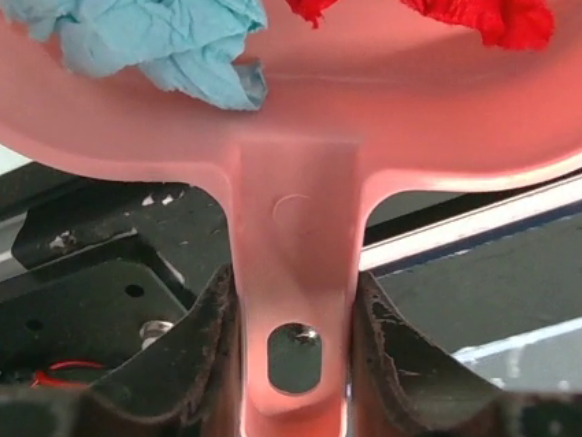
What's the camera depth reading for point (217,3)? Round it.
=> Roughly 12 centimetres from the viewpoint.
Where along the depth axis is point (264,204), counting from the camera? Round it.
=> It's about 12 centimetres away.
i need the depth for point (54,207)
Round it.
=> Estimated at 19 centimetres.
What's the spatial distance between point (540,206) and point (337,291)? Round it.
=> About 10 centimetres, straight-line.
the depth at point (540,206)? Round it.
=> It's about 19 centimetres away.
